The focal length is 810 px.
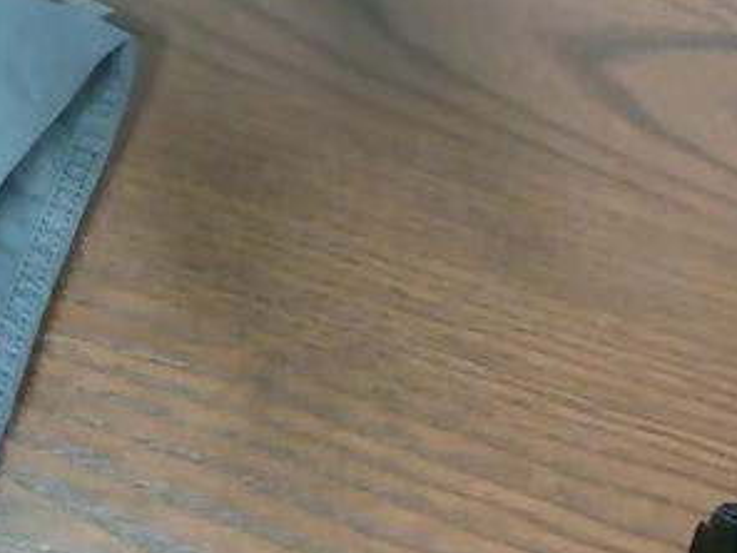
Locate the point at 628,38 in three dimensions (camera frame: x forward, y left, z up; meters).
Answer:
(0.380, -0.120, 0.110)

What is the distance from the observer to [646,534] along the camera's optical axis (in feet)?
1.094

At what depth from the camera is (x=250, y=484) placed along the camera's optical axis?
0.975 ft

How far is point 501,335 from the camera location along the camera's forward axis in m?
0.335

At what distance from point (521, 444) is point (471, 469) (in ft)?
0.077

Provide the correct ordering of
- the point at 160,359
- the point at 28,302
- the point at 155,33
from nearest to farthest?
the point at 28,302 → the point at 160,359 → the point at 155,33

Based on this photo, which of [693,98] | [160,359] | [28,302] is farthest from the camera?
[693,98]

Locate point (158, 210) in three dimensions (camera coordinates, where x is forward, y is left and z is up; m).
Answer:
(0.308, 0.082, 0.026)

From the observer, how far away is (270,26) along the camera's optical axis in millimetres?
336

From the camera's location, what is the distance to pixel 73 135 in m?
0.273

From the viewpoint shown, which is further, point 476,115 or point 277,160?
point 476,115

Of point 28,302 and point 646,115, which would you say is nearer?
point 28,302

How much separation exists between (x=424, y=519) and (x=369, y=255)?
0.104 meters

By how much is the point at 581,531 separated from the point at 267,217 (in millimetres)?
176

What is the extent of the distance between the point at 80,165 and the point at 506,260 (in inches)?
6.84

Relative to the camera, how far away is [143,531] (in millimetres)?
284

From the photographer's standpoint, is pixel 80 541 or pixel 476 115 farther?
pixel 476 115

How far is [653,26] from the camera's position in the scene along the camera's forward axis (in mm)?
385

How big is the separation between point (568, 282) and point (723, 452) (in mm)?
96

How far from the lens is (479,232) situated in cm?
34.1

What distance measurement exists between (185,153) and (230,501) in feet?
0.442

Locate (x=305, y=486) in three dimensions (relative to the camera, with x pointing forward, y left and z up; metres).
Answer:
(0.302, 0.024, -0.078)

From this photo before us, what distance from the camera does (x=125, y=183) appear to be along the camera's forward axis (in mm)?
307
